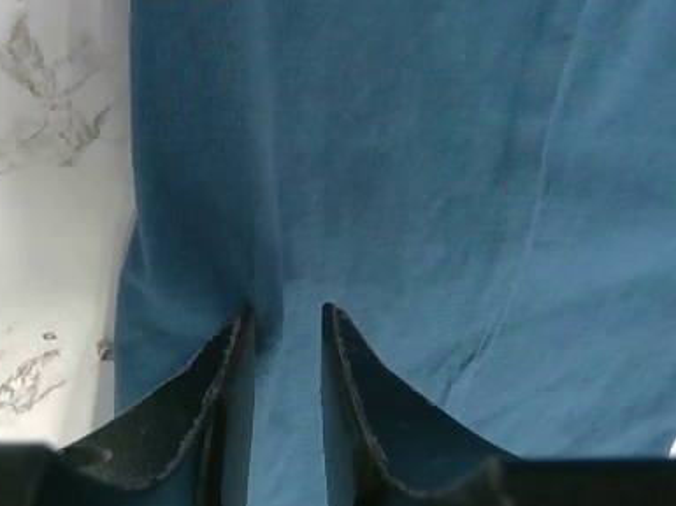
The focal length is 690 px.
For the cloth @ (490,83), what's the left/right correction for the gripper? Reply in plain English. -> Should be 47 millimeters right.
Find the depth of the cloth. Reply in plain English. -> I'd estimate 156 millimeters.
